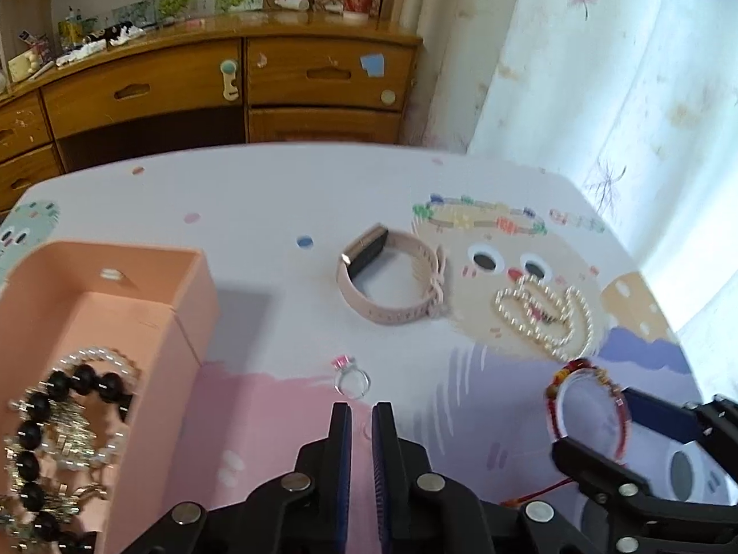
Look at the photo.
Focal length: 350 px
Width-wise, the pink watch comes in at 6.2 centimetres.
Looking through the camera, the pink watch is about 20.2 centimetres away.
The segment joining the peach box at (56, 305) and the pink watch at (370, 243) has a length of 20.7 centimetres.
